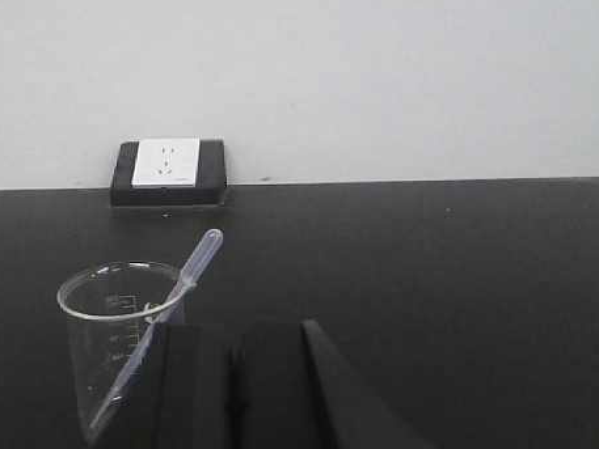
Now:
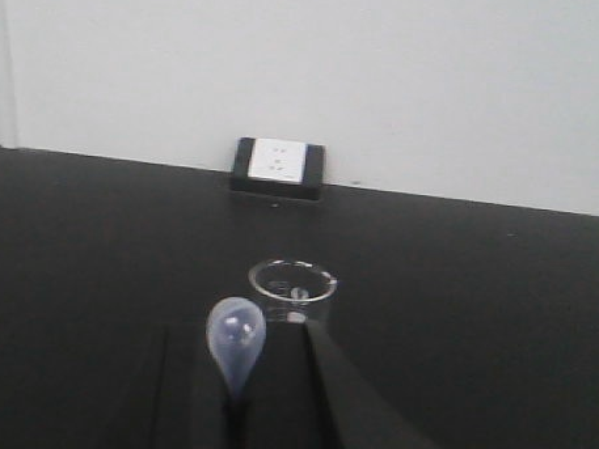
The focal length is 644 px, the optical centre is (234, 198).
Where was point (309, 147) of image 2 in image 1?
[204, 142]
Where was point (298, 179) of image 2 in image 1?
[192, 181]
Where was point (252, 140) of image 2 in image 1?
[135, 144]
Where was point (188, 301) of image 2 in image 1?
[18, 348]
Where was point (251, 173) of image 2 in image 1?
[134, 181]
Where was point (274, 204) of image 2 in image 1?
[165, 215]
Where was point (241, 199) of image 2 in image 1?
[125, 215]
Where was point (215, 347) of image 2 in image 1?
moved
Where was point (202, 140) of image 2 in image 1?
[77, 154]
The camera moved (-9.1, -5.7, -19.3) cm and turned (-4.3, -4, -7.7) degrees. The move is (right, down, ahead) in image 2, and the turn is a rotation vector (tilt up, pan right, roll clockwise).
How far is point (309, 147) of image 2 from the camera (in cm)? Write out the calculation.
In image 1: (204, 142)
Lens distortion: small
Without the rotation = (204, 142) rotated by (4.3, 4, 7.7) degrees = (260, 93)
Shift in y = 93 − 147 = -54 px
Pixels from centre = 93 − 198 = -105 px
Depth = (focal length × move down − pixels from centre × move ahead) / shift = (644 × (-5.7) − (-105) × (-19.3)) / (-54) = (-3670.8 − 2026.5) / (-54) = -5697.3 / (-54) = 105.5 cm
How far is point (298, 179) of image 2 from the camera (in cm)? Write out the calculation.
In image 1: (192, 181)
Lens distortion: small
Without the rotation = (192, 181) rotated by (4.3, 4, 7.7) degrees = (243, 130)
Shift in x = 243 − 298 = -55 px
Pixels from centre = 243 − 234 = 9 px
Depth = (focal length × move right − pixels from centre × move ahead) / shift = (644 × (-9.1) − 9 × (-19.3)) / (-55) = (-5860.4 − (-173.7)) / (-55) = -5686.7 / (-55) = 103.4 cm
